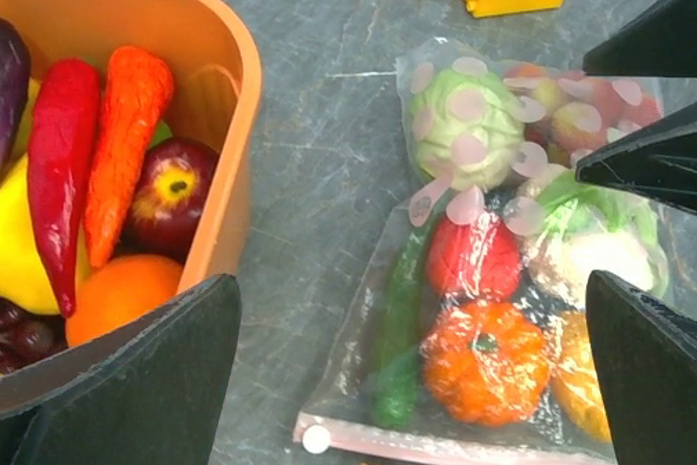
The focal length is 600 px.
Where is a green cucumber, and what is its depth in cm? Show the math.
Pixel: (394, 363)
Opposite edges: (386, 428), (418, 227)
Size in the image = sqrt((418 - 386)^2 + (428 - 227)^2) = 204 px
Actual size ≈ 12.8 cm
Distance from the camera = focal length * actual size / size in the image = 600 * 12.8 / 204 = 37.6 cm
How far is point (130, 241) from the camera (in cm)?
34.3
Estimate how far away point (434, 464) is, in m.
0.357
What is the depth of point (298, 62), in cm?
52.8
